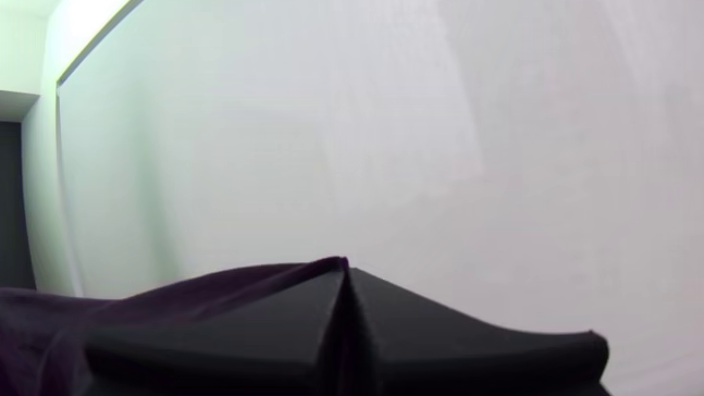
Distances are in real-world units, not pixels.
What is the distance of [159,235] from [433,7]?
0.694m

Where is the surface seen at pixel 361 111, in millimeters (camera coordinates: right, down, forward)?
(14, -125, 531)

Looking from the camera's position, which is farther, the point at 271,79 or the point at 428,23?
the point at 271,79

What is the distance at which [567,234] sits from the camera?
1.381 ft

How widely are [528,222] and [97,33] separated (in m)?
1.158

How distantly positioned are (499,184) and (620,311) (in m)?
0.249

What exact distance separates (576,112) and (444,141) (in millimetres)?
184

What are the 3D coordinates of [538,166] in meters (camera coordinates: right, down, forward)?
(0.237, -0.038, 0.434)

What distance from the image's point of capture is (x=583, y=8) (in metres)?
0.387

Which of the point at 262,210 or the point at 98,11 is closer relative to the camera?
the point at 262,210

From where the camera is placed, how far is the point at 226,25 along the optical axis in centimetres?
63.3

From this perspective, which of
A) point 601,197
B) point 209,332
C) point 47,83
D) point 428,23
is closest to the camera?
point 209,332

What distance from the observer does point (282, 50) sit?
583 millimetres

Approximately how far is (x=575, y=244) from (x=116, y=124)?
3.232ft

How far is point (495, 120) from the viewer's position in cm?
45.5

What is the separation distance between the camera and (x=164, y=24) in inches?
28.04

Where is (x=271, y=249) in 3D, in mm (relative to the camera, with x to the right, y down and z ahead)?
(-134, 87, 610)

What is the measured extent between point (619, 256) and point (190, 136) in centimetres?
74.9

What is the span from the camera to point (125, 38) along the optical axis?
78.2 centimetres

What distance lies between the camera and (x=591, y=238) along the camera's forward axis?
0.407 m

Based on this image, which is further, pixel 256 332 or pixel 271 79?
pixel 271 79

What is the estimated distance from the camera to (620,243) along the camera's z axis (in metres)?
0.389

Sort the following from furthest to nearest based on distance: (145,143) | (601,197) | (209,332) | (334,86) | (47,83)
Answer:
(47,83), (145,143), (334,86), (601,197), (209,332)
